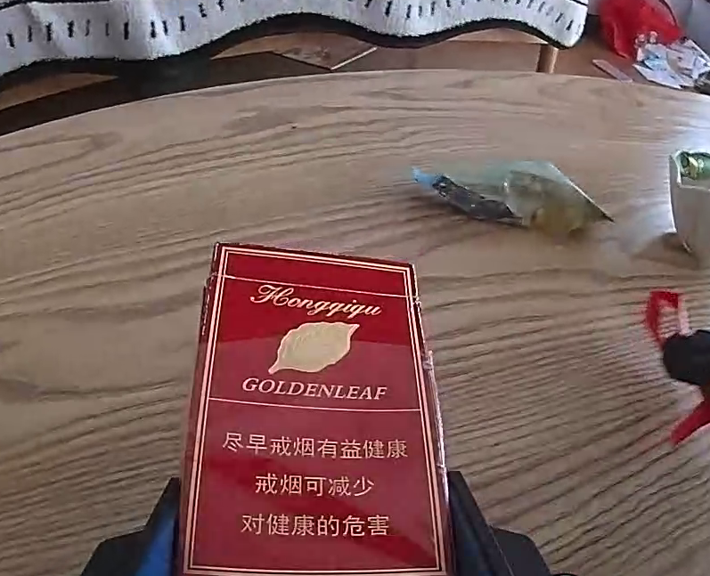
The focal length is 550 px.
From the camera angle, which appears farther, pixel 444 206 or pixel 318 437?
pixel 444 206

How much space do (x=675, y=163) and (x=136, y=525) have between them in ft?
0.991

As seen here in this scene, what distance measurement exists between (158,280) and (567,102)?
0.335m

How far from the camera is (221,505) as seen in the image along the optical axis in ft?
0.313

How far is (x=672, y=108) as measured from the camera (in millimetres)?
438

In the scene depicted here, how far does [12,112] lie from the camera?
681mm

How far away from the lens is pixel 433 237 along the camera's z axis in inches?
10.02

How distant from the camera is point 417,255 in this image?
0.800 feet

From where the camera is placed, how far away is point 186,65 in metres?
0.734

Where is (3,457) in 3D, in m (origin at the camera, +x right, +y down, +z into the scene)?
(-0.121, 0.056, 0.154)

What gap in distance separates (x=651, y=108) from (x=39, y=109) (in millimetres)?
796

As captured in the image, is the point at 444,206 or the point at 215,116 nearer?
the point at 444,206

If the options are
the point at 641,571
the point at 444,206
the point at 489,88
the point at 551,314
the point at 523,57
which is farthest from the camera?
the point at 523,57

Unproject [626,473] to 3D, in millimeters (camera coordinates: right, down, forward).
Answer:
(103, 66, 178)

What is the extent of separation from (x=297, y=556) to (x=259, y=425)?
29mm

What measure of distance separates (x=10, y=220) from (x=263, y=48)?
0.670m

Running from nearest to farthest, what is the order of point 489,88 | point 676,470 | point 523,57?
point 676,470
point 489,88
point 523,57

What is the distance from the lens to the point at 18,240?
22.8 centimetres

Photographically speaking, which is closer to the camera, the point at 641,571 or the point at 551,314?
the point at 641,571

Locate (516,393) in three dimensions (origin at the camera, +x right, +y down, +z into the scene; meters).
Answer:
(0.061, 0.038, 0.198)

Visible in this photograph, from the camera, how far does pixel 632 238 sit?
27.9 cm

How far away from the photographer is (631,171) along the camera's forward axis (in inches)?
13.04

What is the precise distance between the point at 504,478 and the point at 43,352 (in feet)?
0.581
